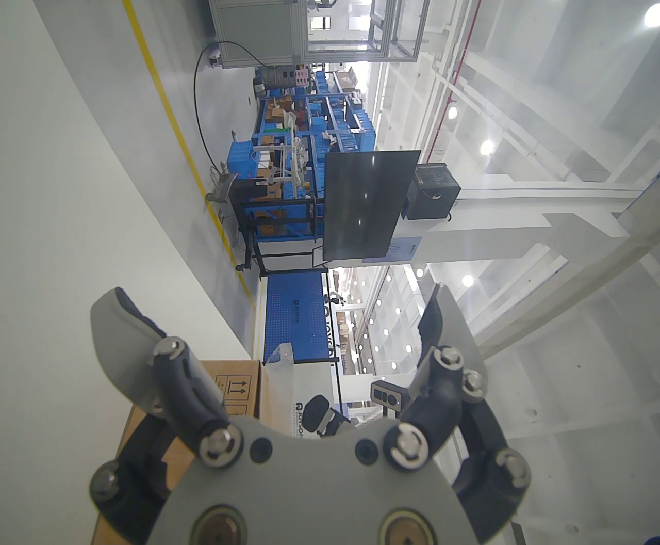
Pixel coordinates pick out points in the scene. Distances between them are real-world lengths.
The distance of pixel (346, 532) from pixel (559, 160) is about 17 feet.
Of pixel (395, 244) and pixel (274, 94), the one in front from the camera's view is pixel (395, 244).
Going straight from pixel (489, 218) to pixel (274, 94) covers 14 feet.
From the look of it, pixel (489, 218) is 11 feet from the camera.
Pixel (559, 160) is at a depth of 11 feet.
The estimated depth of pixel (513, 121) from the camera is 12 feet.
